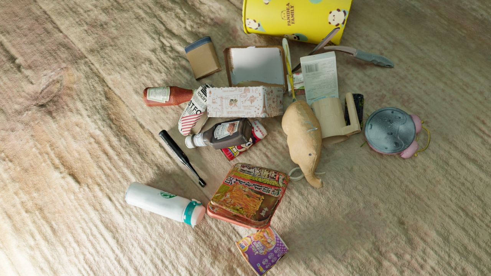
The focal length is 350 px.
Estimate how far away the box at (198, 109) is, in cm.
100.9
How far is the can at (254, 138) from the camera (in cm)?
96.9
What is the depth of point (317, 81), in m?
0.892
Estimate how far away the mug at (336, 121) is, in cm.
89.7
